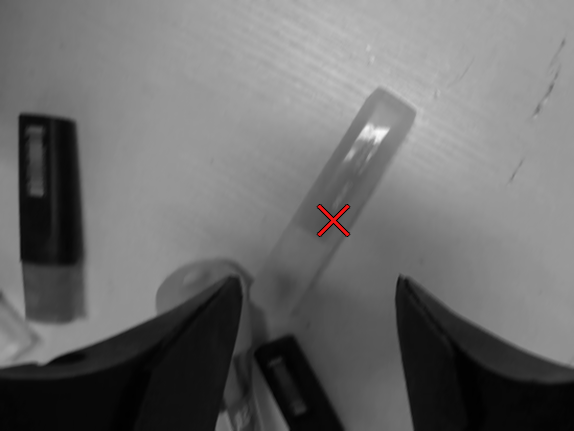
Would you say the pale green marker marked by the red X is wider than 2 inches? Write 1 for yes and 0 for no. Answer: 0
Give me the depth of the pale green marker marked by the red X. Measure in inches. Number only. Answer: 7.5
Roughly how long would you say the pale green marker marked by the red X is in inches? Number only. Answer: 4.6
